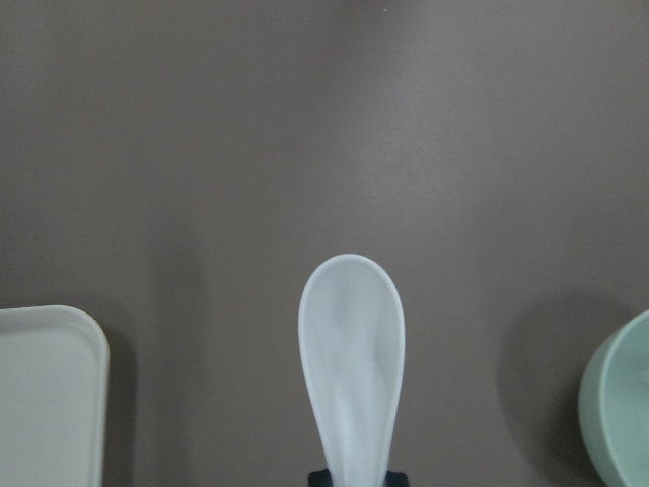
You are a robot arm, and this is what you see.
Prompt: From this vantage point, how far off is pixel (593, 284)?
Response: approximately 0.34m

Prompt: Camera-to-pixel (432, 321) range?
Response: approximately 0.32m

Prompt: For this image, determine the depth of pixel (432, 245).
Response: approximately 0.34m

Prompt: Please report the distance between the lens and pixel (531, 241).
Response: approximately 0.35m

Prompt: Quick one: depth of pixel (115, 231)?
Response: approximately 0.32m

Prompt: Where along the depth axis is pixel (448, 385), counting from the camera?
Response: approximately 0.30m

